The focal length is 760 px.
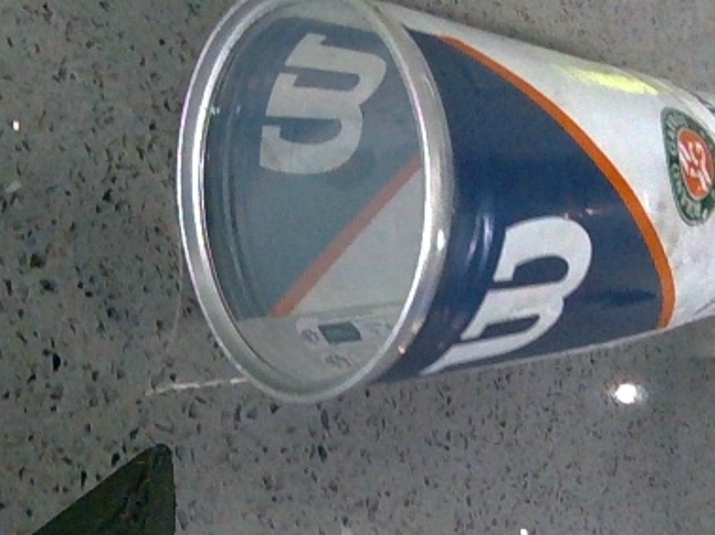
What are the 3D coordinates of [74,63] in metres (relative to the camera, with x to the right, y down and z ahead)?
(-0.054, -0.039, 0.152)

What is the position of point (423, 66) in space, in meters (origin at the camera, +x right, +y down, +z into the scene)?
(0.010, -0.031, 0.119)

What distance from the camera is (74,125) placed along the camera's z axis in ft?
0.49

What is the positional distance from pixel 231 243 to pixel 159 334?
25 millimetres

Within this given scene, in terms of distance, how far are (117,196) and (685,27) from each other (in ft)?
0.98

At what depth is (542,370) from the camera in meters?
0.24

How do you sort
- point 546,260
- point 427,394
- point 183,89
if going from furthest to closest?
1. point 427,394
2. point 183,89
3. point 546,260

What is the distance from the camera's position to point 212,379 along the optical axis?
0.16 metres

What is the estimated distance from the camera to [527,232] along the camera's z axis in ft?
0.42

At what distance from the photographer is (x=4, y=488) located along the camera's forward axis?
0.430 ft

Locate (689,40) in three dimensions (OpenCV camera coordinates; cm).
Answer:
(15.6, -10.7, 35.1)

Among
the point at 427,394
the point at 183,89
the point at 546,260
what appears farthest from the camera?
the point at 427,394

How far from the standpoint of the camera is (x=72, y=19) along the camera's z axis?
0.15 m

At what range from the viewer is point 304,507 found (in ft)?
0.56

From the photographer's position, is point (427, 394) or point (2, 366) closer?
point (2, 366)

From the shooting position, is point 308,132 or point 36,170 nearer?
point 36,170

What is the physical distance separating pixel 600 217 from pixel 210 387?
0.09 metres

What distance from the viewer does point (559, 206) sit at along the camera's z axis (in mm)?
134

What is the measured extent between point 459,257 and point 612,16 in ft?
0.74

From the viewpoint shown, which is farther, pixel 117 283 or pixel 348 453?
pixel 348 453

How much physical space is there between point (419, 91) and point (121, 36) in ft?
0.25

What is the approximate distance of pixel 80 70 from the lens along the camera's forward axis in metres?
0.15

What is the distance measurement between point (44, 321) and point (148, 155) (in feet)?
0.13
